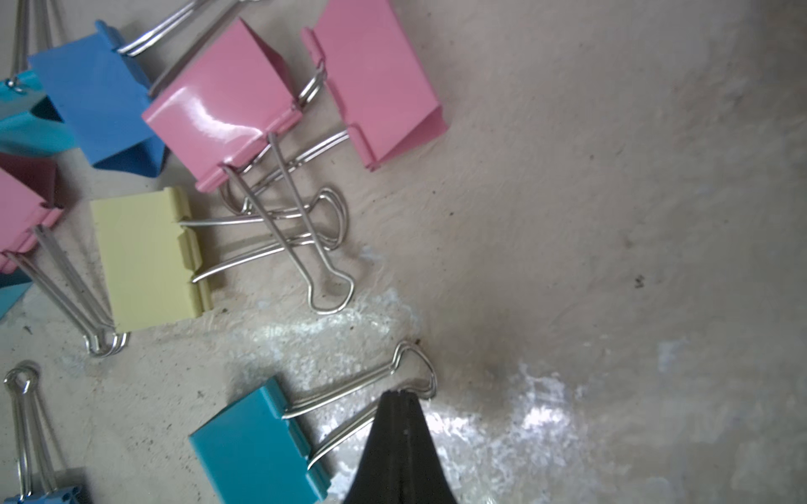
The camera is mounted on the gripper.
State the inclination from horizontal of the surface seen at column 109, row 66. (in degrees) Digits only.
19
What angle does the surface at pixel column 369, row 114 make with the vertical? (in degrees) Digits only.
70
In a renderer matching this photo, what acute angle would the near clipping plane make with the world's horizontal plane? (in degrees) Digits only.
11
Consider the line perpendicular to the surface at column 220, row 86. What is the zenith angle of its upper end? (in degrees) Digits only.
18
